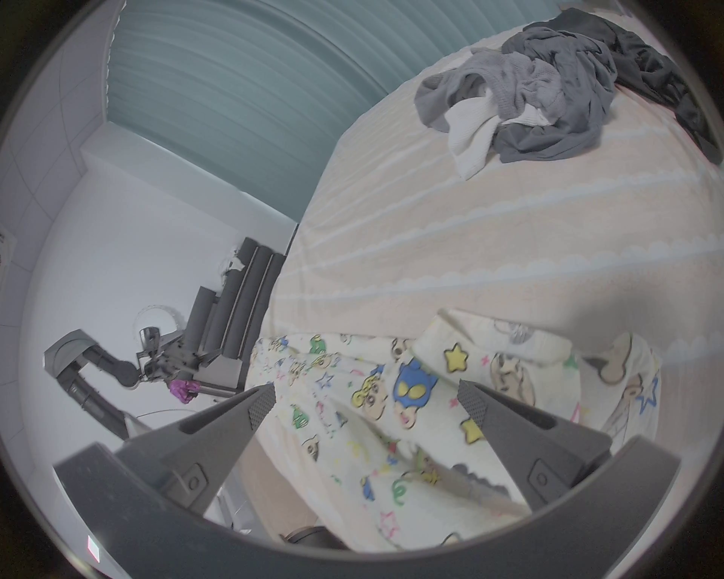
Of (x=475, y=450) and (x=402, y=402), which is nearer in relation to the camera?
(x=475, y=450)

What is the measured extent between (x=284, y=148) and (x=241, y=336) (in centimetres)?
174.7

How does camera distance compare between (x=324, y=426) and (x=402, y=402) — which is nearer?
(x=402, y=402)

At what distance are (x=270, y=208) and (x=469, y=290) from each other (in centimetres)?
238.5

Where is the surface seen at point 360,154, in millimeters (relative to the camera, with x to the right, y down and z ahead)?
(-4, -453, 575)

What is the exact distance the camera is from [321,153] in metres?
1.405

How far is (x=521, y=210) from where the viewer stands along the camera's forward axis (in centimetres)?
15.6

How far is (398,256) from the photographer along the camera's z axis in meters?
0.263

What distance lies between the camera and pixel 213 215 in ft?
5.290

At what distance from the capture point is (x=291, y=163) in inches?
59.16

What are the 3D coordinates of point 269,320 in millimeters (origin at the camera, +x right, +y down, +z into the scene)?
(-291, 96, 575)

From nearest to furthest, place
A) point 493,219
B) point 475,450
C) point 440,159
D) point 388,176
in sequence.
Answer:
point 475,450 < point 493,219 < point 440,159 < point 388,176

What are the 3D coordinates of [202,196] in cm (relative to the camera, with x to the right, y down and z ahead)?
(-161.3, -95.1, 151.9)

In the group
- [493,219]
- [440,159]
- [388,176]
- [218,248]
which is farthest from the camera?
[218,248]

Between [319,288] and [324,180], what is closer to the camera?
[319,288]

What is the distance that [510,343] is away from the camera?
0.428 feet

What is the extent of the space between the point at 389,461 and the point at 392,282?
0.647ft

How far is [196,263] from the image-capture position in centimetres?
158.0

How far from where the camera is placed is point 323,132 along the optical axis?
1.217 meters

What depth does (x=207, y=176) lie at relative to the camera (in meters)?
1.532

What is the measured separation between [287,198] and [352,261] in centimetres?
200.7

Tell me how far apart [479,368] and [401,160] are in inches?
15.83

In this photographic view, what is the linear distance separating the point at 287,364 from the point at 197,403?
225.3cm
